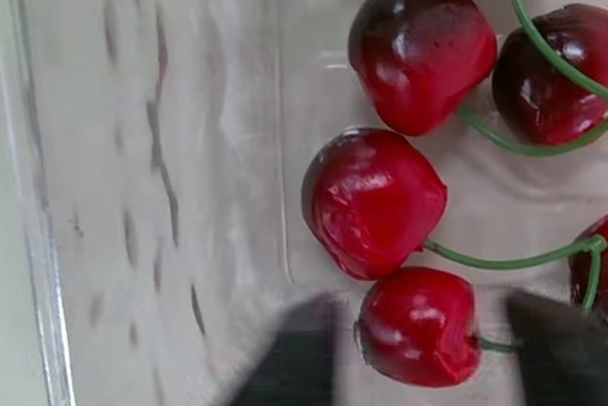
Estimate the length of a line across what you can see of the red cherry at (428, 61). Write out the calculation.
True span: about 2.7 cm
Endpoints: (367, 0), (463, 96)
Apparent span = sqrt((463 - 367)^2 + (96 - 0)^2) = 136 px
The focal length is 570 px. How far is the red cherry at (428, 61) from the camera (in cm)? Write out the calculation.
Distance = focal length * true span / apparent span = 570 * 2.7 / 136 = 11.3 cm
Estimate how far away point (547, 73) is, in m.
0.116
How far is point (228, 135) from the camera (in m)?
0.141
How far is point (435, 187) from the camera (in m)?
0.118
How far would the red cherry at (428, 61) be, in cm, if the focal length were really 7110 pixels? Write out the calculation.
Distance = focal length * true span / apparent span = 7110 * 2.7 / 136 = 141.2 cm
